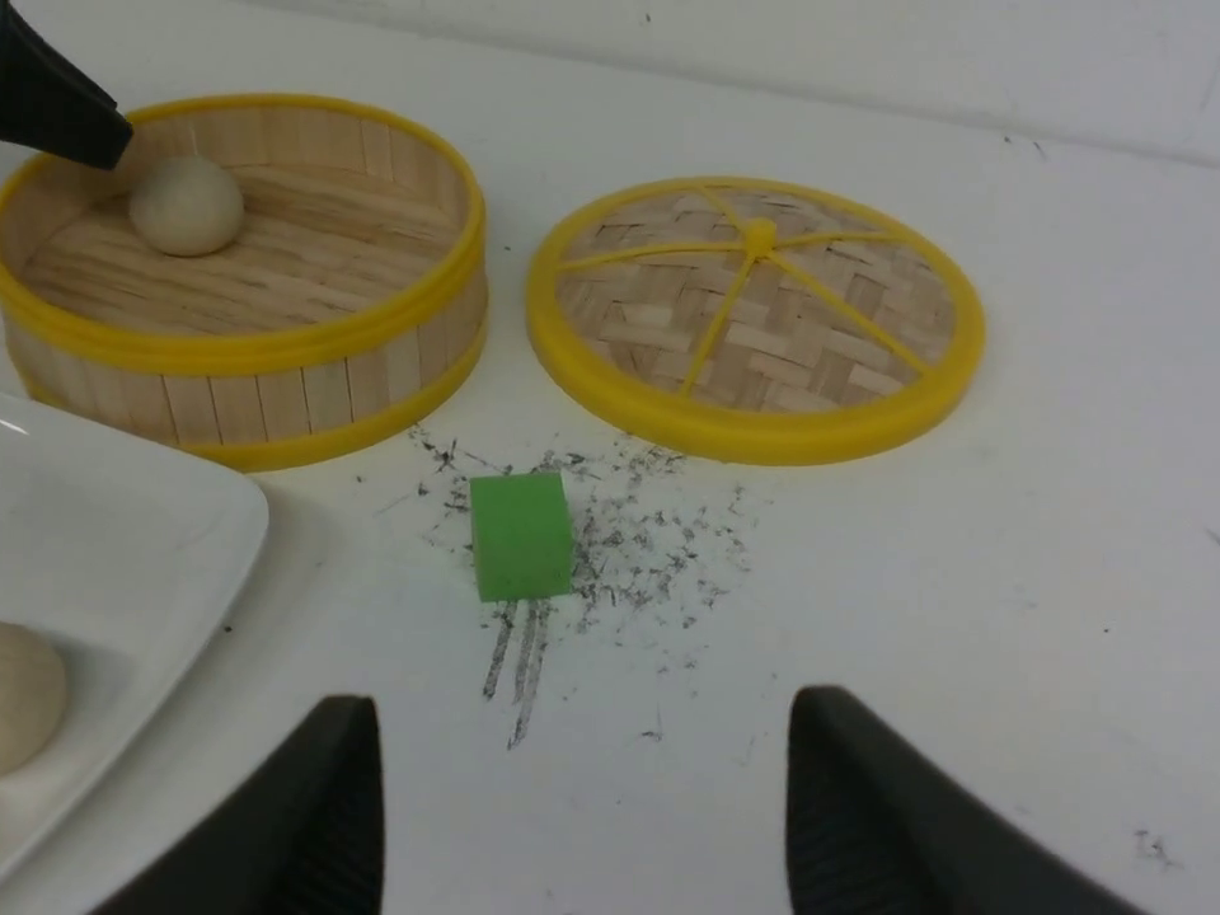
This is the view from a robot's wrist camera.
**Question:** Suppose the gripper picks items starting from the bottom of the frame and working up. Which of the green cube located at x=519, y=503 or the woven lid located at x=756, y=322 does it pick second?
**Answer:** the woven lid

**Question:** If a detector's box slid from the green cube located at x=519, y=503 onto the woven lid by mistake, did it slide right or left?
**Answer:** right

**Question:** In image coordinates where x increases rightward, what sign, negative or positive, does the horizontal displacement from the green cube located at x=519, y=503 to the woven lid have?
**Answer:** positive

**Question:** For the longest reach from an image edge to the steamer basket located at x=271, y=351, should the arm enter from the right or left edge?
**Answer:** right

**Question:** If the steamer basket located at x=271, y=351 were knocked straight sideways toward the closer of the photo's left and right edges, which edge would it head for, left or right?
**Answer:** left

